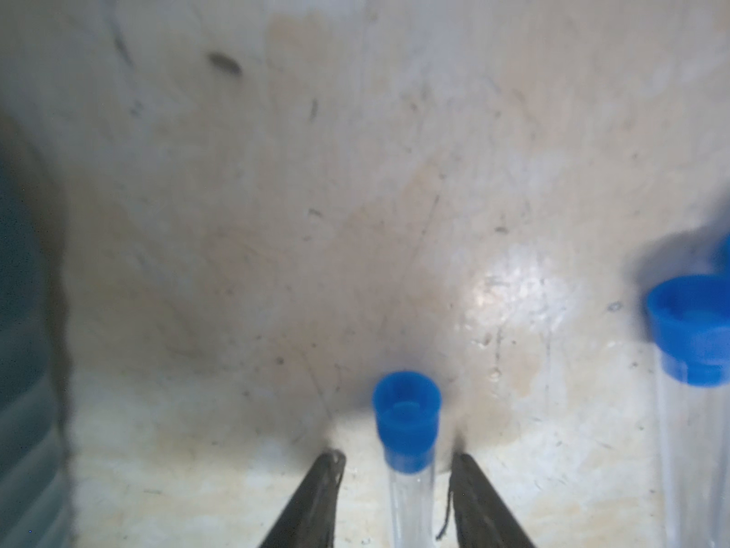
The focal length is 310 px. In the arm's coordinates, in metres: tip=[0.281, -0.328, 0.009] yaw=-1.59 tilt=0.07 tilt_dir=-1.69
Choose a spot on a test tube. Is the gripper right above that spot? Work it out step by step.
Test tube: at (407, 400)
Going straight down, the gripper lands at: (385, 463)
Gap right in the image ~ 0.005 m
Gap up in the image ~ 0.029 m
Image right, in the arm's axes = (cos(yaw), sin(yaw)) = (cos(-1.59), sin(-1.59)) = (-0.019, -1.000)
Image up, in the arm's axes = (-sin(yaw), cos(yaw)) = (1.000, -0.019)
Move = gap right * image right + gap up * image up = 0.005 * (-0.019, -1.000) + 0.029 * (1.000, -0.019) = (0.029, -0.006) m
Target = tip + move = (0.281, -0.328) + (0.029, -0.006) = (0.310, -0.334) m
Length of the move = sqrt(0.029**2 + (-0.006)**2) = 0.030 m
Lined up (within 0.02 m)? 0.030 >= 0.02, so no
